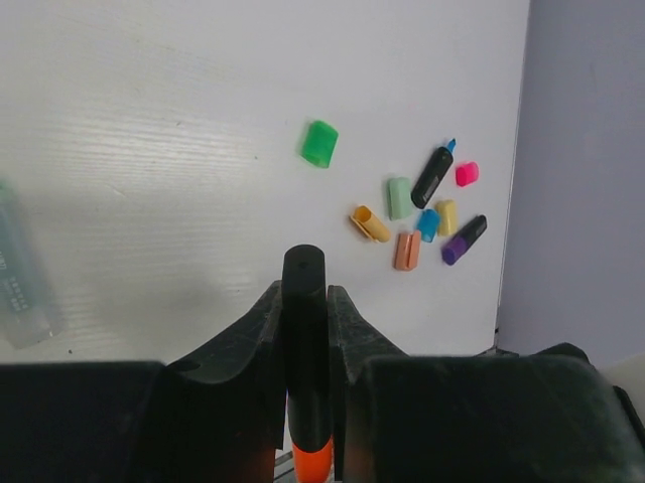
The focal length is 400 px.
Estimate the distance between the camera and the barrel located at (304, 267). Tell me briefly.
119 millimeters.
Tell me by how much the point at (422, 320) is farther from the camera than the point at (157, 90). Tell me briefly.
That's about 248 millimeters.
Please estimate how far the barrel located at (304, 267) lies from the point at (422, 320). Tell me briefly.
My estimate is 391 millimeters.
